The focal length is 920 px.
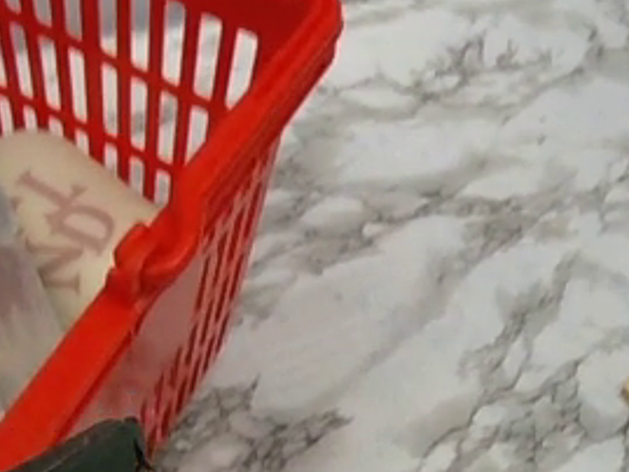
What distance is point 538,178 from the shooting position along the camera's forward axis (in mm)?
639

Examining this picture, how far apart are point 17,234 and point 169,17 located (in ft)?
0.471

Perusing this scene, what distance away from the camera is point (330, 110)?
0.657 meters

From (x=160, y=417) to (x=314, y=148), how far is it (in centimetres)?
25.2

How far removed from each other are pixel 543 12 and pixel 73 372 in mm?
597

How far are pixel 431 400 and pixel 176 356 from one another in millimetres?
176

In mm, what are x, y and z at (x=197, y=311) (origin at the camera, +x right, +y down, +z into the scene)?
(-50, 34, 411)

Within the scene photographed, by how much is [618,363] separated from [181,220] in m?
0.364

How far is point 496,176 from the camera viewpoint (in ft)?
2.089

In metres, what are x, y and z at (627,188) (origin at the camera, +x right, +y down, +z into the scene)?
(0.226, -0.035, 0.644)

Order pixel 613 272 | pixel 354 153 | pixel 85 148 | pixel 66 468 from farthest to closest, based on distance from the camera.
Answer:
pixel 354 153
pixel 613 272
pixel 85 148
pixel 66 468

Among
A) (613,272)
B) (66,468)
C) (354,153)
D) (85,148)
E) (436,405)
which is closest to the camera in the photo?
(66,468)

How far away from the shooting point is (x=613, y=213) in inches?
24.72

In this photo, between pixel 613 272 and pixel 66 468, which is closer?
pixel 66 468

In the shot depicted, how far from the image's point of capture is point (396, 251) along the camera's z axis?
589 millimetres

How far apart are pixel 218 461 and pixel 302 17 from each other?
0.246 m

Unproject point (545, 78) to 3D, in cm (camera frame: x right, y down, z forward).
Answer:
(17.9, -12.1, 70.4)

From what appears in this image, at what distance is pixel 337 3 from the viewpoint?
1.151 feet

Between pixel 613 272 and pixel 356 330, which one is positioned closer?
pixel 356 330

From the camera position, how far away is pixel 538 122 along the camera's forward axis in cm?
67.4

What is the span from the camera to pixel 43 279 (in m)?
0.417

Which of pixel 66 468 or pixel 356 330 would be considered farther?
pixel 356 330

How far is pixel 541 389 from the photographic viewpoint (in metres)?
0.536
